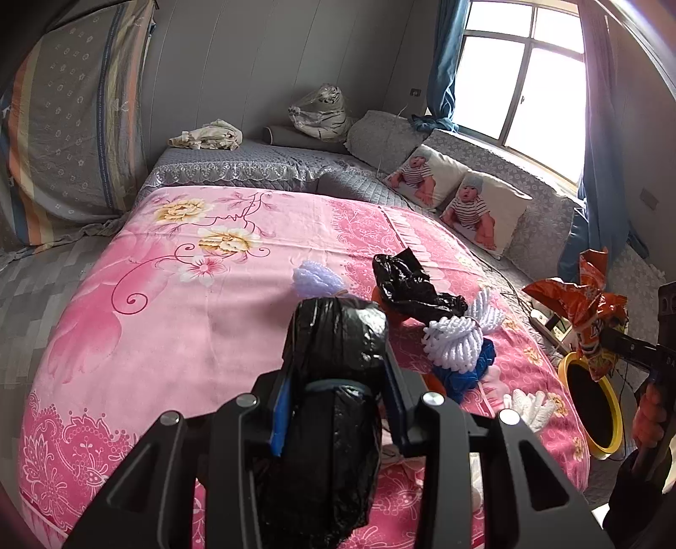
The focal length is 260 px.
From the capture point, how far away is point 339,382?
0.303 ft

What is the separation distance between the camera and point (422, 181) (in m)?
1.289

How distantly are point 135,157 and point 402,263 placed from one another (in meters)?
1.888

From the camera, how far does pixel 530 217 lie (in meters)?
1.011

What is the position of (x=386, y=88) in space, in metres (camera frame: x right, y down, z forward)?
(0.502, -2.055, 2.069)

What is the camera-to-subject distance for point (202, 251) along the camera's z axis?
1.085ft

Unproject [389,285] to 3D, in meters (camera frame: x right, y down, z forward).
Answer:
(0.054, -0.002, 0.268)

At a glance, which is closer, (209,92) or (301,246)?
(301,246)

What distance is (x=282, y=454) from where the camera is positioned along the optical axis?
2.82 inches

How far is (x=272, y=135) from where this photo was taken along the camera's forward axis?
1.735 meters

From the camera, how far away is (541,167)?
123.4 cm

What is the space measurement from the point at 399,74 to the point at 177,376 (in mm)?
2911

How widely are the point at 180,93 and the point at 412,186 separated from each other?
6.254 feet

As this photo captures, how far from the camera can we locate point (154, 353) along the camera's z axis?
0.198m

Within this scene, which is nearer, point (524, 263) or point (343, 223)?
point (343, 223)

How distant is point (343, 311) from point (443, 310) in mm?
178

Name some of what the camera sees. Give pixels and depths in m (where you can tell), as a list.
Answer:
- lilac net [315, 277]
- pink bed [169, 304]: 0.247 m
- bin [592, 406]
- blue wad [469, 372]
- black bag [334, 380]: 0.093 m

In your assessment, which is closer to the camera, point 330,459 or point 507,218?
point 330,459
